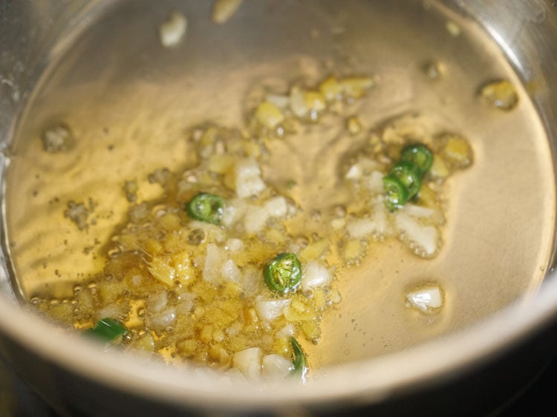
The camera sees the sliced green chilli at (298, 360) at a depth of 26.0 centimetres.
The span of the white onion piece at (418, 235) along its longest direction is 1.5 centimetres.
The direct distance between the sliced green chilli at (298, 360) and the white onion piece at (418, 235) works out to 5.1 centimetres.
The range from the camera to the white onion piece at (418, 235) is 28.3 centimetres.
